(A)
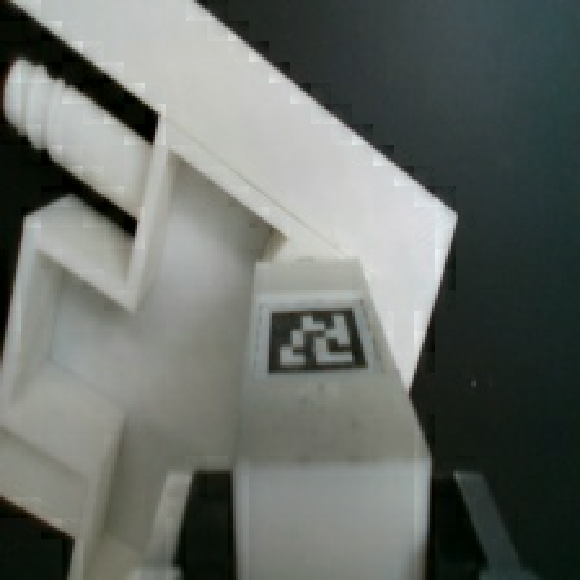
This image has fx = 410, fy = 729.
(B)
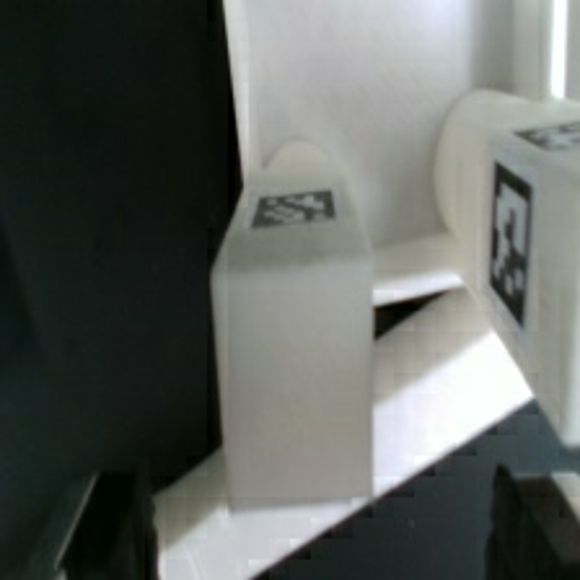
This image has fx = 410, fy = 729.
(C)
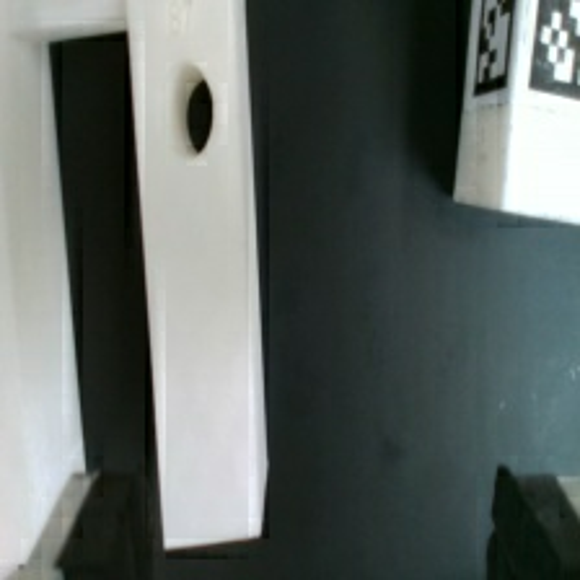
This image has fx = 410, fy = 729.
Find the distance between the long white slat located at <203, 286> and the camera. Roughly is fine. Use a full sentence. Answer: Looking through the camera, the long white slat located at <203, 286> is about 5 in away.
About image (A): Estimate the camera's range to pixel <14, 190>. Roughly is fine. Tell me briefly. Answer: The camera depth at pixel <14, 190> is 6 in.
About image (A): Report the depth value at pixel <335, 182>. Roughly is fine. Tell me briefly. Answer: The camera depth at pixel <335, 182> is 5 in.
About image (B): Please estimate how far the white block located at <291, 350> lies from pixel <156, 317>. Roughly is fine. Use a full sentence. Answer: The vector from the white block located at <291, 350> to pixel <156, 317> has a length of 4 in.
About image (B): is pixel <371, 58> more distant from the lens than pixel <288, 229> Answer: yep
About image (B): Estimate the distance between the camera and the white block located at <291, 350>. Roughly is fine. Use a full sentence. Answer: The z-distance from the camera to the white block located at <291, 350> is 3 in.
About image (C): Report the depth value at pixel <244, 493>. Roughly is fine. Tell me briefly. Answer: Pixel <244, 493> has a depth from the camera of 5 in.
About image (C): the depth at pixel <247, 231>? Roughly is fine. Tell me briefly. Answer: Pixel <247, 231> is at a depth of 5 in.
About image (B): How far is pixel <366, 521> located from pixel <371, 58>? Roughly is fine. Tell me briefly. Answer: distance from pixel <366, 521> to pixel <371, 58> is roughly 5 in
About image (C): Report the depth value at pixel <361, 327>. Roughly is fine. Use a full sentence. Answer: From where the picture was taken, pixel <361, 327> is about 6 in away.
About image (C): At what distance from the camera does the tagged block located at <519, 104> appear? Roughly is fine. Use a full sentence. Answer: The camera sees the tagged block located at <519, 104> at a depth of 5 in.
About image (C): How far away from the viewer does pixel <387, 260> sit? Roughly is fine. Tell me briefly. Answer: The z-distance from the camera to pixel <387, 260> is 6 in.
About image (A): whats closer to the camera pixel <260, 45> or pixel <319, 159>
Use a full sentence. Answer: For pixel <260, 45> versus pixel <319, 159>, closer to the camera is pixel <319, 159>.
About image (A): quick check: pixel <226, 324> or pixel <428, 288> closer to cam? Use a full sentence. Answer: Of pixel <226, 324> and pixel <428, 288>, the camera is closer to pixel <428, 288>.
